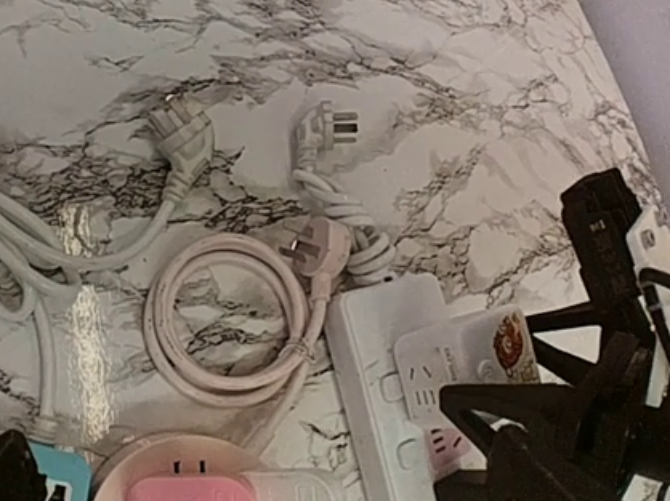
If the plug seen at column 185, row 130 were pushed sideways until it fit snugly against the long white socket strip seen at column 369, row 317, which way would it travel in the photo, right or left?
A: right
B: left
A: right
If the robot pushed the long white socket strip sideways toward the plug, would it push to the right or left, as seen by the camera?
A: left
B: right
A: left
